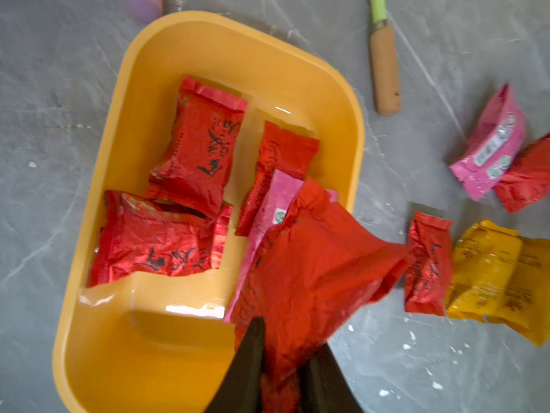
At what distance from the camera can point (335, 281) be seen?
0.072 meters

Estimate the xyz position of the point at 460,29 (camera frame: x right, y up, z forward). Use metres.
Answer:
(0.236, 0.210, 0.282)

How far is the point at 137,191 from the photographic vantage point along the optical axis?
0.169 metres

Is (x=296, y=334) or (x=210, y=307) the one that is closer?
(x=296, y=334)

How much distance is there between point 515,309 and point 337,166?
0.293 m

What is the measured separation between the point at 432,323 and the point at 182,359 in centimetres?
28.3

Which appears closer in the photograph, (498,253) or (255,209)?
(255,209)

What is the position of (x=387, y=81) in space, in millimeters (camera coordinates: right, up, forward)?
(116, 120, 232)

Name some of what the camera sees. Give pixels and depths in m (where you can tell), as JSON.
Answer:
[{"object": "yellow-orange storage box", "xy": [119, 339], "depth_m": 0.175}, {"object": "crumpled red tea bag", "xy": [313, 264]}]

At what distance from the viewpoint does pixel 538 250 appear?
0.276 metres

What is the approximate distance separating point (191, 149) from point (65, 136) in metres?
0.104

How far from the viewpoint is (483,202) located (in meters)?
0.298

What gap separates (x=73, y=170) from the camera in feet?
0.604

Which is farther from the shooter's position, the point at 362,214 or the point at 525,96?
the point at 525,96

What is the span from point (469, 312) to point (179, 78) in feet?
1.243

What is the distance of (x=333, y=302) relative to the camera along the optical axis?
0.070 meters

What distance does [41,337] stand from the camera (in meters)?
0.183

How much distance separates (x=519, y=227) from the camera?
12.48 inches
